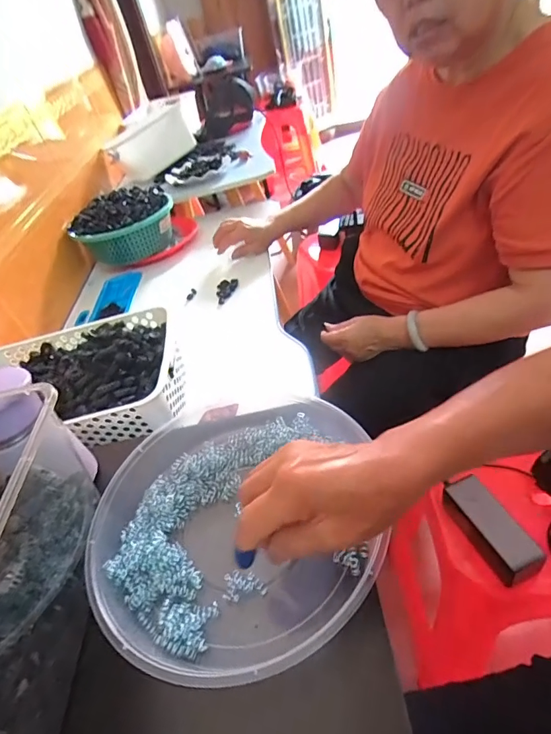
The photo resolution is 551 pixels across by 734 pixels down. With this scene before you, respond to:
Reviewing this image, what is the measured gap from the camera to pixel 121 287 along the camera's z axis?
0.981 meters

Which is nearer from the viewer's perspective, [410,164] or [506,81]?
[506,81]

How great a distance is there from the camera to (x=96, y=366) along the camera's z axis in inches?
22.05

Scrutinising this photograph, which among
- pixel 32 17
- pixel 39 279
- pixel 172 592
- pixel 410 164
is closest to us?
pixel 172 592

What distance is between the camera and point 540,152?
0.531 metres

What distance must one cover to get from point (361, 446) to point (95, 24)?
1812 mm

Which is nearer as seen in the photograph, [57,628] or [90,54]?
[57,628]

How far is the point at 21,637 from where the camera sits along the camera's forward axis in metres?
0.254

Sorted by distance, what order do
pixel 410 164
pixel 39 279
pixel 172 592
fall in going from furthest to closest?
pixel 39 279, pixel 410 164, pixel 172 592

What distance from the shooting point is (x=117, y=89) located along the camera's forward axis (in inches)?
63.43

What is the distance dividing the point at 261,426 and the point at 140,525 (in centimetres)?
13.9

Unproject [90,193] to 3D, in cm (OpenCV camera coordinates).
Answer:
(-55.7, -52.1, 129.3)

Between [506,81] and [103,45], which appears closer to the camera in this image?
[506,81]

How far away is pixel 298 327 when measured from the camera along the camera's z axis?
40.31 inches

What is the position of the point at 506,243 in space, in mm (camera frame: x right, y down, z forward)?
(313, -167, 584)

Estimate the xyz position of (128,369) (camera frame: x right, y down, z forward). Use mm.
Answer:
(-194, 3, 566)

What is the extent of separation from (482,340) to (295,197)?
155.2cm

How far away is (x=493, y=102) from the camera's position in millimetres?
576

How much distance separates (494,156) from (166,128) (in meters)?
1.063

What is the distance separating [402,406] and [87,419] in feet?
1.634

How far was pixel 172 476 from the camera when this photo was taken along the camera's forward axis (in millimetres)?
405

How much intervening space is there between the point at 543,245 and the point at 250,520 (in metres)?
0.526

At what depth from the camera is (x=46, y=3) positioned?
143.6 cm
